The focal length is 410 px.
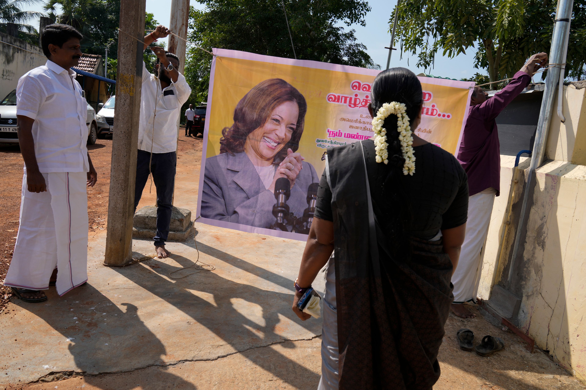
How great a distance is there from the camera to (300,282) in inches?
69.2

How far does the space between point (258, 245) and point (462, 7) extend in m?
7.57

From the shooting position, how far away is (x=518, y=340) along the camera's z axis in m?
3.21

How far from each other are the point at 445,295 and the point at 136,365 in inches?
72.7

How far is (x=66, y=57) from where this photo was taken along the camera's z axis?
3.05 metres

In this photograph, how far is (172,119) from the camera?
407cm

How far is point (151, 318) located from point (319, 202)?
1.99m

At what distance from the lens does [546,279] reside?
308cm

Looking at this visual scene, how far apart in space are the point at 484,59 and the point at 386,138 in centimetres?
1319

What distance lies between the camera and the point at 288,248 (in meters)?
4.89

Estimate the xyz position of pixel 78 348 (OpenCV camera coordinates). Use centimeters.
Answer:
(-133, 95, 254)

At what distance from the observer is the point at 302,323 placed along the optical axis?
3166 millimetres

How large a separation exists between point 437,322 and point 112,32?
47156 millimetres

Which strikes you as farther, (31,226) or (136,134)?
(136,134)

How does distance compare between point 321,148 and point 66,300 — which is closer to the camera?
point 66,300

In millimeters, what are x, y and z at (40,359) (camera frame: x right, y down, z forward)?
(-1469, 962, 2398)

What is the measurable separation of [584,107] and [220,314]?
3145mm

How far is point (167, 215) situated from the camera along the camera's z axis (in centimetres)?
421

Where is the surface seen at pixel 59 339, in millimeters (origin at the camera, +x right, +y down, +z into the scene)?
(-1484, 917, 2617)

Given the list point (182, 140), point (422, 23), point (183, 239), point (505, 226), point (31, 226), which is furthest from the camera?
point (182, 140)

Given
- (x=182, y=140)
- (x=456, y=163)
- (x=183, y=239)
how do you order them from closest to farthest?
(x=456, y=163)
(x=183, y=239)
(x=182, y=140)

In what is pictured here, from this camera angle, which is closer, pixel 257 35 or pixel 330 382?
pixel 330 382

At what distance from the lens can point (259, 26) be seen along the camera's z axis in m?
19.2
